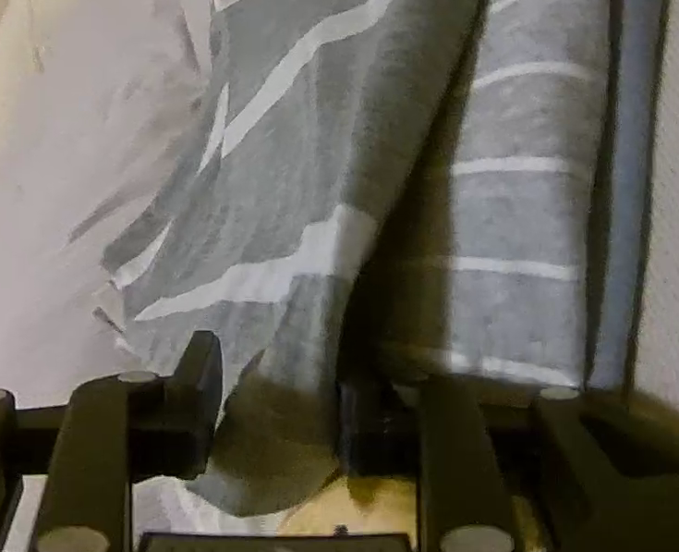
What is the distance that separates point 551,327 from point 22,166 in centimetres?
74.9

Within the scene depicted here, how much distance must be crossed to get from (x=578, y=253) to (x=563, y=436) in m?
0.037

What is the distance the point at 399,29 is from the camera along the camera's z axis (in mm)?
137

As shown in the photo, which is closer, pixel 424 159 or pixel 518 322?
pixel 518 322

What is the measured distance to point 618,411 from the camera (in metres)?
0.091

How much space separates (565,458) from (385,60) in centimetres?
8.9

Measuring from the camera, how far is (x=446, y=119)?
138 mm

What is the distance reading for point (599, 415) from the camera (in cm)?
9.1

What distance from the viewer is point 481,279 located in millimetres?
121

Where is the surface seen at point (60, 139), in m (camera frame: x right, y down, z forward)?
(-0.262, -0.125, 0.604)

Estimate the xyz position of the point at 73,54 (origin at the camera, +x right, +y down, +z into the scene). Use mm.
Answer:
(-310, -255, 734)

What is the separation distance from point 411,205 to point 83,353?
25.0 cm

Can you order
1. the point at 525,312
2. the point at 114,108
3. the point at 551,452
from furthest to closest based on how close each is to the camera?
the point at 114,108
the point at 525,312
the point at 551,452

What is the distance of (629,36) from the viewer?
0.116 metres

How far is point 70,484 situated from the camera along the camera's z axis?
72 mm

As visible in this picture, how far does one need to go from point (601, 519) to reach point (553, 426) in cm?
2.2

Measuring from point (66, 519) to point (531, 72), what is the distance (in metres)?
0.105

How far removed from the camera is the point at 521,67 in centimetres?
12.3

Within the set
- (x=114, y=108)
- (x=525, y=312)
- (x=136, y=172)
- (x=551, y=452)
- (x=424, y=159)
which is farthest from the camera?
(x=114, y=108)

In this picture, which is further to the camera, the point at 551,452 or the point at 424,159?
the point at 424,159

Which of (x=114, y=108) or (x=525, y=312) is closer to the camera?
(x=525, y=312)

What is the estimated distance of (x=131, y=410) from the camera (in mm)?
98

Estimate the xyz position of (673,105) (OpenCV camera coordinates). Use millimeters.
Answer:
(62, -29, 114)
